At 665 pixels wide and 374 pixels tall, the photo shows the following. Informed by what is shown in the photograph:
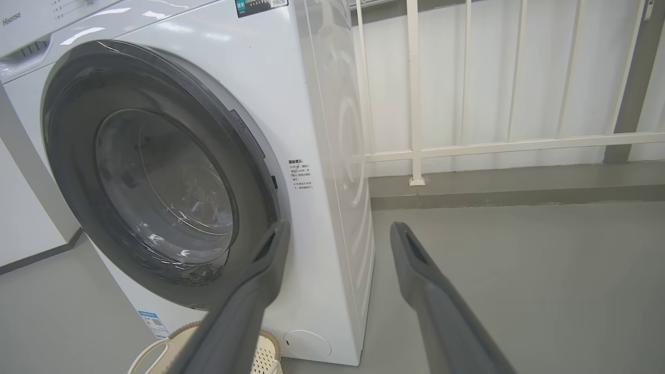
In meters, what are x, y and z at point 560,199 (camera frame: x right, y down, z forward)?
(0.898, 0.056, 0.974)

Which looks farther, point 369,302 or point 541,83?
point 541,83

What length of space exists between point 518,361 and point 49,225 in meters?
1.97

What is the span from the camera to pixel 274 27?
29.9 centimetres

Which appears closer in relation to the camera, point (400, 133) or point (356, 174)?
point (356, 174)

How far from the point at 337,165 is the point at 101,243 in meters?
0.50

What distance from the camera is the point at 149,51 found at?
297 millimetres

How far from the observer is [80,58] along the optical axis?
31.3cm

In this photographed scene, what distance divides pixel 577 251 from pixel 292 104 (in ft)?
3.10

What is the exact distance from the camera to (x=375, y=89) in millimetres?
1050

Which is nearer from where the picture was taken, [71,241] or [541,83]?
[541,83]

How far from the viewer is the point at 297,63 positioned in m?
0.31

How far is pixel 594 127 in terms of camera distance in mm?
957

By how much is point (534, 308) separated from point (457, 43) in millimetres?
898

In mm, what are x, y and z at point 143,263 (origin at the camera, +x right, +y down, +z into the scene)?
(-373, 155, 493)

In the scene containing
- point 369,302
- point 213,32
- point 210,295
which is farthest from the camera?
point 369,302

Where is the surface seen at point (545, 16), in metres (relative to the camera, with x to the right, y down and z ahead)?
(0.746, -0.590, 0.849)

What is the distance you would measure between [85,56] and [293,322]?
1.743ft

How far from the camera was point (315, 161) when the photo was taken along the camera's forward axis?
358 millimetres

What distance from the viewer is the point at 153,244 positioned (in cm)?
50.6

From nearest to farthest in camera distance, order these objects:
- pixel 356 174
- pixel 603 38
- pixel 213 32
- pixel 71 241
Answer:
pixel 213 32, pixel 356 174, pixel 603 38, pixel 71 241

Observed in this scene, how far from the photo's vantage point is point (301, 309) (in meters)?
0.48

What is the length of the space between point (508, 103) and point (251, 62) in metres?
1.05
